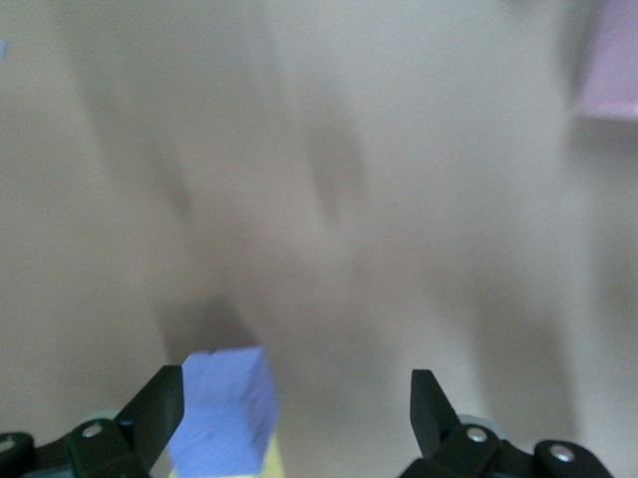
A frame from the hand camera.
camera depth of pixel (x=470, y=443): 0.101 m.
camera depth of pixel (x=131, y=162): 0.254 m.
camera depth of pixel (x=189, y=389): 0.249 m.
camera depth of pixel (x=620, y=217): 0.238 m.
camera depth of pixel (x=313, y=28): 0.223 m.
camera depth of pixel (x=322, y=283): 0.267 m.
